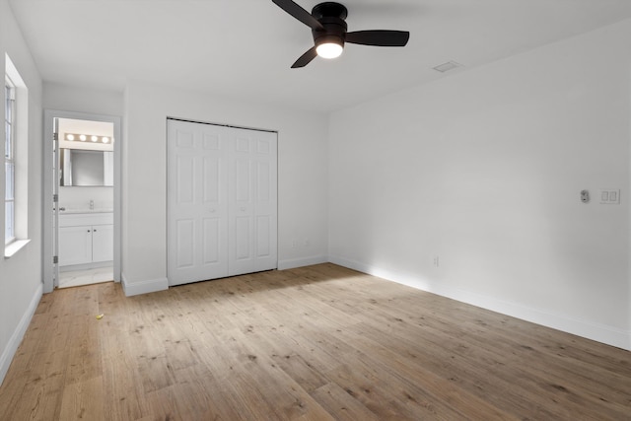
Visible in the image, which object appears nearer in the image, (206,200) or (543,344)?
(543,344)

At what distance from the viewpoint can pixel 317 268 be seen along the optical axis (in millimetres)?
5156

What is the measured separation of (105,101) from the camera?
4207 mm

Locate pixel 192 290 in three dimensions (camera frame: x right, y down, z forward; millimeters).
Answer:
(-1501, 976, 4047)

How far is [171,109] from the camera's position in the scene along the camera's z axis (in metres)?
4.06

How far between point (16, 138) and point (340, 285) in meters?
3.65

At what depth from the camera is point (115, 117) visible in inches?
168

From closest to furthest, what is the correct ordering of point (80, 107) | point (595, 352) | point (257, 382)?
point (257, 382) → point (595, 352) → point (80, 107)

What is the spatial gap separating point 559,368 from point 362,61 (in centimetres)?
301

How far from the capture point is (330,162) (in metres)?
5.52

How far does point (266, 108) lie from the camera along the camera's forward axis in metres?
4.84

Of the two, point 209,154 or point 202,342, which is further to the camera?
point 209,154

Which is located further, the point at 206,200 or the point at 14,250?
the point at 206,200

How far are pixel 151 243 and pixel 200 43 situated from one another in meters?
2.36

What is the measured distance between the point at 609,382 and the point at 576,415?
56 cm

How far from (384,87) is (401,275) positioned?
241cm

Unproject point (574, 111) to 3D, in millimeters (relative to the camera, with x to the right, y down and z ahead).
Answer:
(2193, -835, 2805)

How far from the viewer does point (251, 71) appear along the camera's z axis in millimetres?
3551

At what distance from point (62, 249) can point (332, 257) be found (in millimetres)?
4075

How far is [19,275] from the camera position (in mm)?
2738

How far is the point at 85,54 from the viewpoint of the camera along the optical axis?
10.3 ft

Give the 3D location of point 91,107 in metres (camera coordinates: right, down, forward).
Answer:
(-2.80, -1.28, 4.13)

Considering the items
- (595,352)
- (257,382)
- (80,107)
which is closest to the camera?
(257,382)
